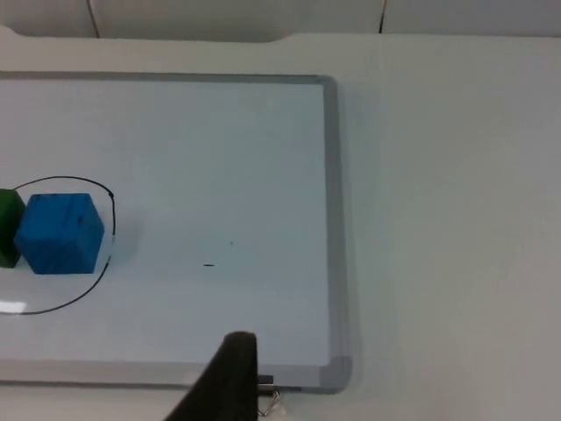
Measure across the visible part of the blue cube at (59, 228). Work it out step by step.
True size ≈ 6.8 cm
Endpoints: (59, 194), (59, 274)
Apparent size = 274 - 194 = 80 px
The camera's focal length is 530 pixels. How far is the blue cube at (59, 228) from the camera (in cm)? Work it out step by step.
Distance from the camera = focal length · true size / apparent size = 530 · 6.8 / 80 = 45.0 cm
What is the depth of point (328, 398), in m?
0.391
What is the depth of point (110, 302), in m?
0.442
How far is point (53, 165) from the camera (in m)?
0.549
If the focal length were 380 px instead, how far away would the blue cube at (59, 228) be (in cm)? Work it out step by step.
Distance from the camera = focal length · true size / apparent size = 380 · 6.8 / 80 = 32.3 cm
